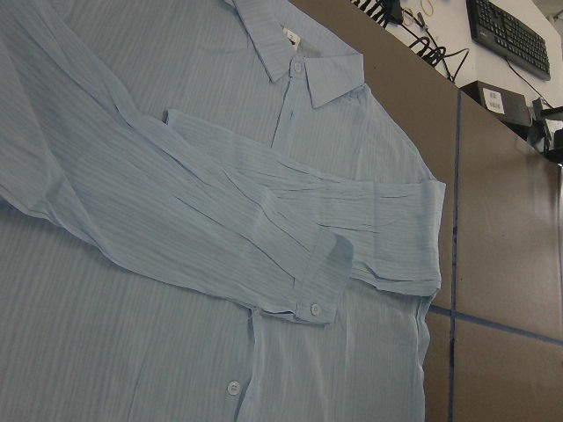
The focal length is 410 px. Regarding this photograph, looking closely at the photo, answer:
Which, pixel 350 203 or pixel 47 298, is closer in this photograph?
pixel 47 298

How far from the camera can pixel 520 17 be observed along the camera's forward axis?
1.202m

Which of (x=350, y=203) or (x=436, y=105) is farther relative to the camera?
(x=436, y=105)

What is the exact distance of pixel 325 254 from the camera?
18.80 inches

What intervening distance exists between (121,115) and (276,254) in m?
0.203

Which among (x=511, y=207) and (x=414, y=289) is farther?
(x=511, y=207)

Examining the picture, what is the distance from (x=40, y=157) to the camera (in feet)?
1.037

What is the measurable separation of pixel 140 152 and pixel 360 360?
340mm

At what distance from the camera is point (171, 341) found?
0.358 metres

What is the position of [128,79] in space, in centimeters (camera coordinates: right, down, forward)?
(-14.0, -12.3, 37.4)

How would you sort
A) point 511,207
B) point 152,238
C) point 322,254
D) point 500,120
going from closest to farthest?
point 152,238 → point 322,254 → point 511,207 → point 500,120

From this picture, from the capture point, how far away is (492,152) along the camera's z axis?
2.536 ft

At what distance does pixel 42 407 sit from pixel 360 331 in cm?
33.4

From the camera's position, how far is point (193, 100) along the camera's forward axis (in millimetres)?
410

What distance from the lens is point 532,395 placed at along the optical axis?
0.720 m

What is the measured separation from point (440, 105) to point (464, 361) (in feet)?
1.347

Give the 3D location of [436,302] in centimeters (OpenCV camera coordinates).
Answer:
(22.6, 13.1, 59.7)

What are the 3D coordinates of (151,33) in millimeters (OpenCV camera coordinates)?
(-126, -173, 395)

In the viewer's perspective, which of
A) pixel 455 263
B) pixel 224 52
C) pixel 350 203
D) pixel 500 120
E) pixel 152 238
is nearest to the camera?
pixel 152 238

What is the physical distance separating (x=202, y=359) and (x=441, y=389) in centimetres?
37.3

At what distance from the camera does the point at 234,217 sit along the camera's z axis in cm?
41.3

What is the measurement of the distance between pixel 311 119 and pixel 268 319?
0.246 metres

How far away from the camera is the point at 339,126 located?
0.532 m
